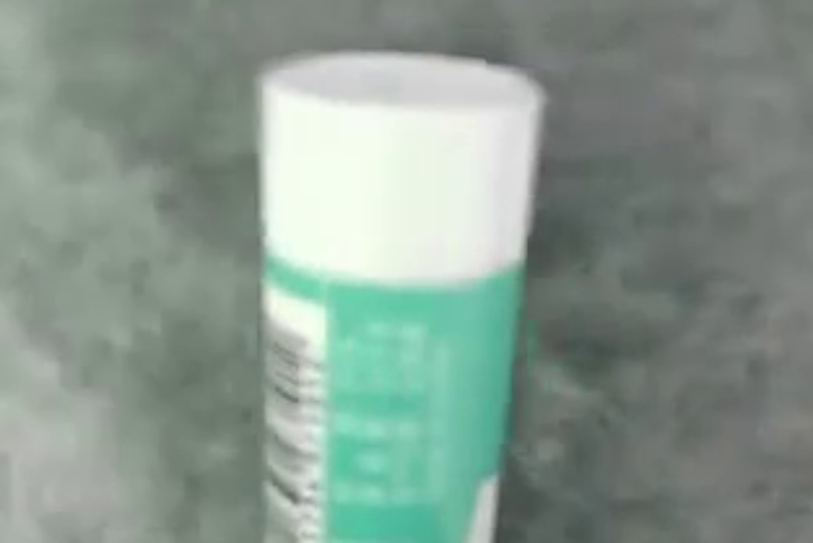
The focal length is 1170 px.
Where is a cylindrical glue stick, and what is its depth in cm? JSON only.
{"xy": [398, 157], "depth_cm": 8.4}
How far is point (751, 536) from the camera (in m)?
0.116
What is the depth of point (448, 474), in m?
0.099
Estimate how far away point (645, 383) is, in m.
0.109
